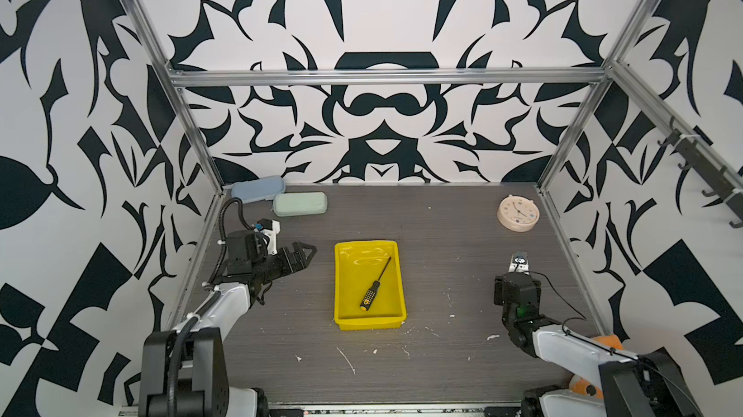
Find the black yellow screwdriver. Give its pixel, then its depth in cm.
(369, 296), 93.0 cm
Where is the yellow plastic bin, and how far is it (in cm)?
(370, 292), 93.3 cm
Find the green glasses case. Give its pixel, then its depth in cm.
(285, 205), 114.5 cm
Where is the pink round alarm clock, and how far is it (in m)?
(517, 213), 1.122 m
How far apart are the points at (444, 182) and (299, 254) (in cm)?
69.1
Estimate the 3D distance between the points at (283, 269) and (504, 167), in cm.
86.1
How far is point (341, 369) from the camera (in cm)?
84.2
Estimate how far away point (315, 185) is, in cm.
125.1
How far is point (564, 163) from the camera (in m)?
1.17
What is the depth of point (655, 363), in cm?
45.7
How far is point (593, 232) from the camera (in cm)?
101.7
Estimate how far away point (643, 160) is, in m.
0.84
